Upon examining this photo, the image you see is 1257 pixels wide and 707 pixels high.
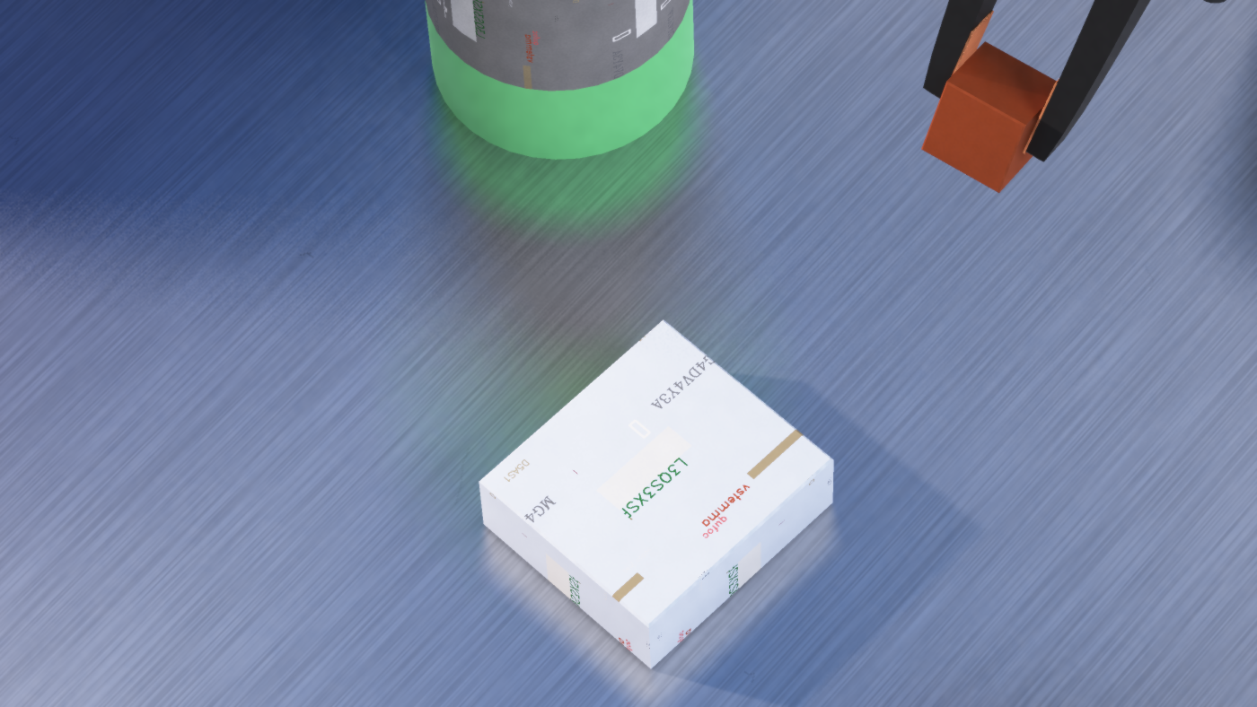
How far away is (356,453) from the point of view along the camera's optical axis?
1448 mm

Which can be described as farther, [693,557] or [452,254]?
[452,254]

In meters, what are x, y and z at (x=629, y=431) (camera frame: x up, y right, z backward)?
(-0.024, 0.000, -1.417)

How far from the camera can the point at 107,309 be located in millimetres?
1479

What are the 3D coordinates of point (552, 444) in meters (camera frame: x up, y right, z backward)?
(-0.028, -0.024, -1.415)

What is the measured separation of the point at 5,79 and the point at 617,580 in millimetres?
295

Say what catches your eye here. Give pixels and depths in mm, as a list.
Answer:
- cube [988,117]: 1228 mm

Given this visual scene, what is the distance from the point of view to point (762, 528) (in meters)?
1.402

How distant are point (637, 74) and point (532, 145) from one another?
4.7 cm

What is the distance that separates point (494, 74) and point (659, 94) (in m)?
0.060

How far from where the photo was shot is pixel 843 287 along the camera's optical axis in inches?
58.09

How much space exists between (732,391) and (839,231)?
3.54 inches

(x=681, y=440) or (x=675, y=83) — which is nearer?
(x=681, y=440)

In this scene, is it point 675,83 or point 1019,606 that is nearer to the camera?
point 1019,606

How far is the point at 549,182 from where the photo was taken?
1.500 metres

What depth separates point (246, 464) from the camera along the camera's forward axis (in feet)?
4.749

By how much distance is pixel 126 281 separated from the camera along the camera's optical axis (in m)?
1.484

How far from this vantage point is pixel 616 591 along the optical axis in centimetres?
138.8
